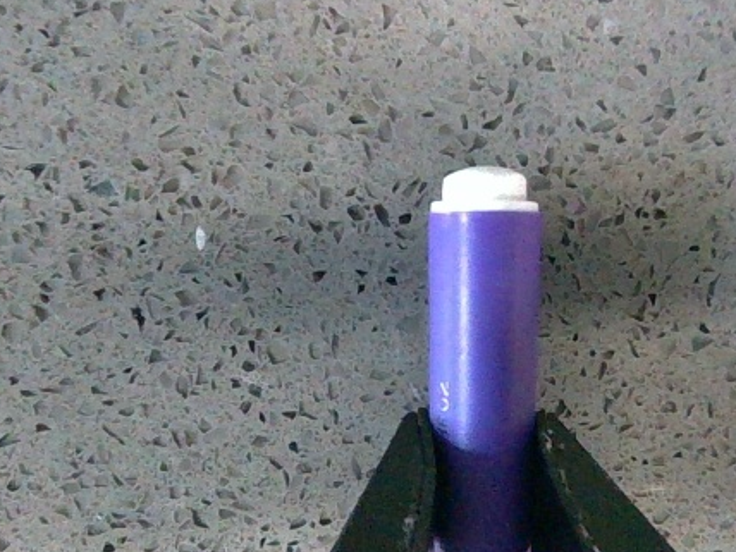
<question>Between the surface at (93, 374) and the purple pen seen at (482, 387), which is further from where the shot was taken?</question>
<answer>surface at (93, 374)</answer>
